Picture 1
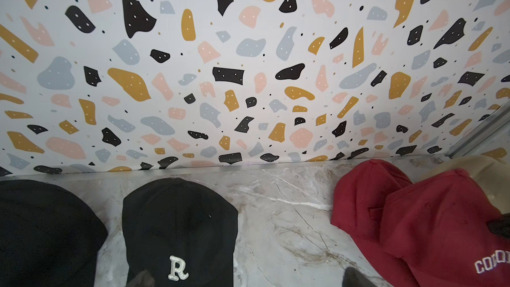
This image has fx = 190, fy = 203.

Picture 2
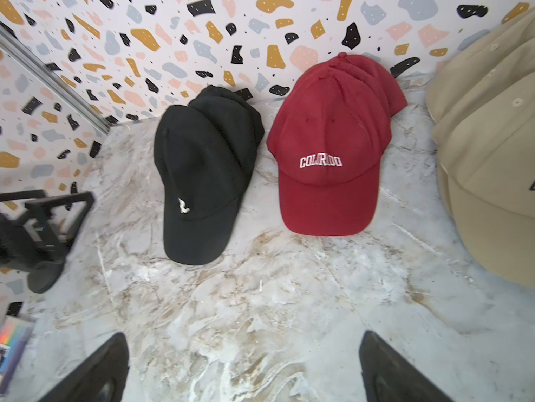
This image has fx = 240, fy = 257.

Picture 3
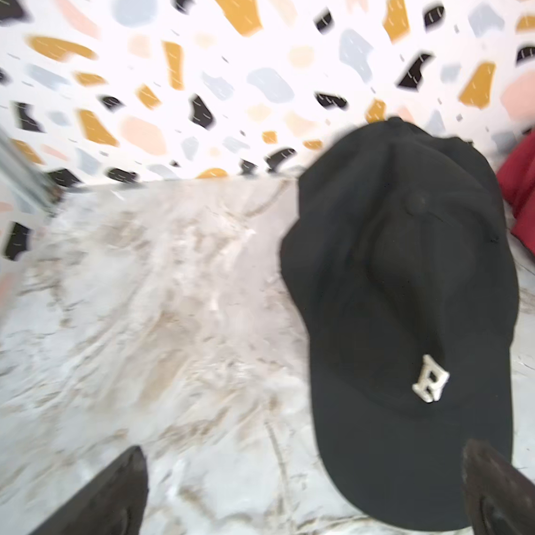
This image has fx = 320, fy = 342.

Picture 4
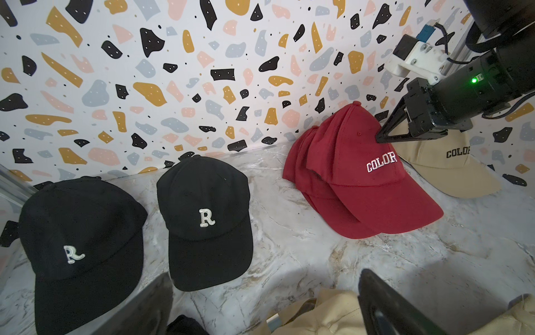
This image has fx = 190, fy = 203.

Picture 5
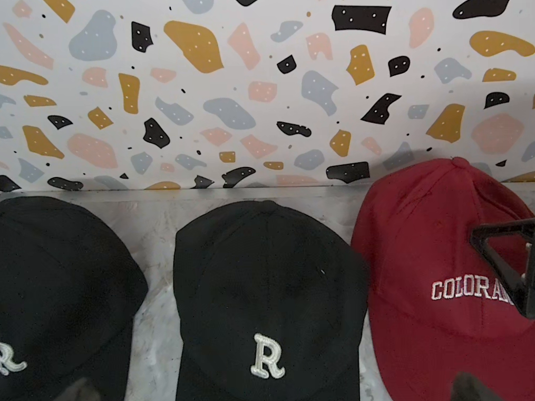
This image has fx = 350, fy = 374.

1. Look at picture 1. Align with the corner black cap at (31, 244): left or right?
Left.
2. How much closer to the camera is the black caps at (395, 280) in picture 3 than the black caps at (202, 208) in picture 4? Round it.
12 cm.
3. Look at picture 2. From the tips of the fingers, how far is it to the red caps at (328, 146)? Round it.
34 cm.
